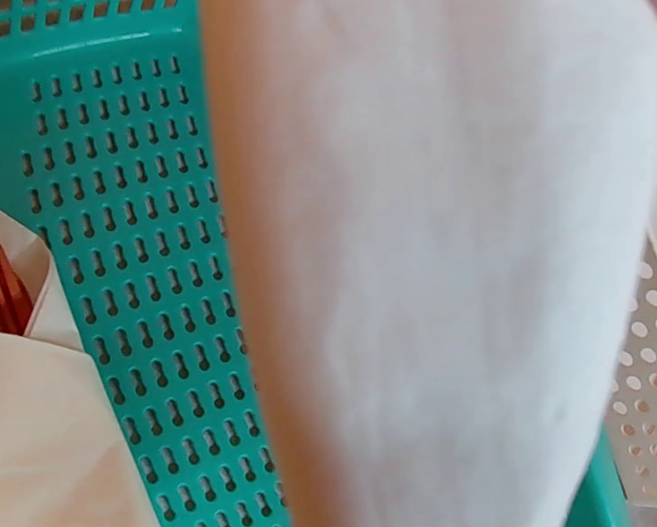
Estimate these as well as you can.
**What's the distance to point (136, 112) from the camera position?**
232 millimetres

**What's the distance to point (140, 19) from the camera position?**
231 millimetres

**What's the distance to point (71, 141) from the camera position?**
216 millimetres

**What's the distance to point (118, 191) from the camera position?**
222 millimetres

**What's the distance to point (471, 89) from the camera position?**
44 millimetres

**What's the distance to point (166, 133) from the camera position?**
236 millimetres

